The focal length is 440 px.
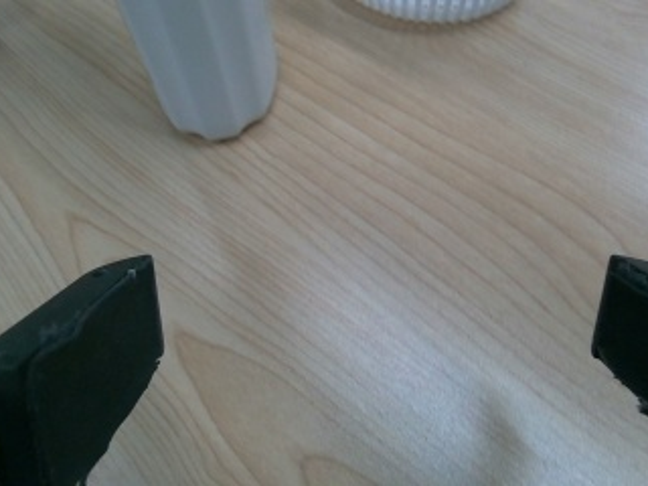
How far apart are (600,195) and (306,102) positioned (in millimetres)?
129

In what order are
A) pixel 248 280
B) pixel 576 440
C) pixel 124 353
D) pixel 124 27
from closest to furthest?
pixel 124 353, pixel 576 440, pixel 248 280, pixel 124 27

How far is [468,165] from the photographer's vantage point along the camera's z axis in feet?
0.579

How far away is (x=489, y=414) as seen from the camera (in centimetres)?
12.6

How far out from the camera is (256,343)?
0.143 metres

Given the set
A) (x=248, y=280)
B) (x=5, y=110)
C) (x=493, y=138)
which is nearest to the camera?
(x=248, y=280)

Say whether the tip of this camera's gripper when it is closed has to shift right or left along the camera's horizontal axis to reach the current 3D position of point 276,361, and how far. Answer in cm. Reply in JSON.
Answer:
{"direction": "left", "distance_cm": 2.7}

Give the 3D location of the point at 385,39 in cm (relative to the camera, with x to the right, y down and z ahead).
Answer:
(3.2, -10.5, 22.5)

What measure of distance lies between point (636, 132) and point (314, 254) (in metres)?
0.145

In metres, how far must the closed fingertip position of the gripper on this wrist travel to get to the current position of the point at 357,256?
0.045

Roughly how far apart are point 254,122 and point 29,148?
10.2 centimetres

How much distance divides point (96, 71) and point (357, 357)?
19.9 centimetres

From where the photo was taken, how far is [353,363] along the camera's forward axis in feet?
0.449

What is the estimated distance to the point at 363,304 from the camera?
14.7 centimetres

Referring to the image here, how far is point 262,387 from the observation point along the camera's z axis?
135mm

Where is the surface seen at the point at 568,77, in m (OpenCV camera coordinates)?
(0.114, -0.077, 0.201)

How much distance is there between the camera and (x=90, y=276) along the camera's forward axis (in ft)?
0.245

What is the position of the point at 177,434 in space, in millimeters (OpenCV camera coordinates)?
(-43, 56, 130)

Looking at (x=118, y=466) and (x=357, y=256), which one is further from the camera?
(x=357, y=256)

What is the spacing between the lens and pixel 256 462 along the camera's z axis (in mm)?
124

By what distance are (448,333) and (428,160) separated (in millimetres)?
74

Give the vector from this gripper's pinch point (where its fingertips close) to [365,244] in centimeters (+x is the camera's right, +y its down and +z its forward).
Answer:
(0.3, -0.6, 4.8)

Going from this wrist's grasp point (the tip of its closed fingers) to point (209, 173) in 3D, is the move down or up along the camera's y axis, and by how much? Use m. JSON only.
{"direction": "up", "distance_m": 0.035}

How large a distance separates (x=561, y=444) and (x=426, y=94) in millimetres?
150

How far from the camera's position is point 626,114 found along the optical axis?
0.609 feet

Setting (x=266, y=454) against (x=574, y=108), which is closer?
(x=266, y=454)

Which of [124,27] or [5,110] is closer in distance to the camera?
[5,110]
